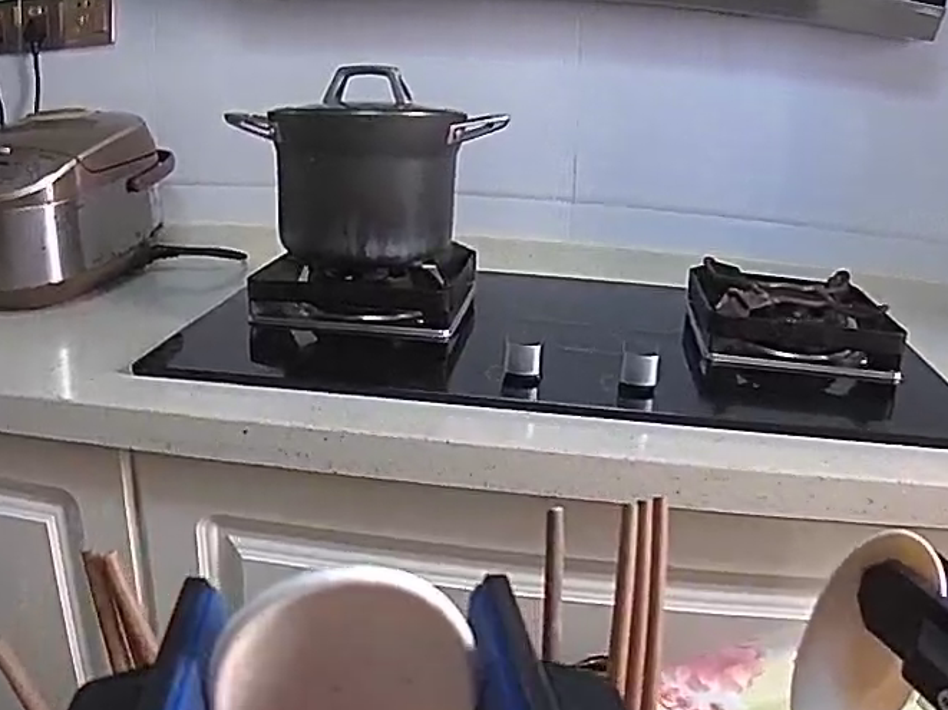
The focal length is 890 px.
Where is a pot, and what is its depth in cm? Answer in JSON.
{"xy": [363, 171], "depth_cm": 84.5}
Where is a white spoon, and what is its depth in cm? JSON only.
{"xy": [849, 689], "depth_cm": 18.0}
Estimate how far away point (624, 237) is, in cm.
115.0
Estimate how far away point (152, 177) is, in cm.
111.6
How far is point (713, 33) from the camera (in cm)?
102.3
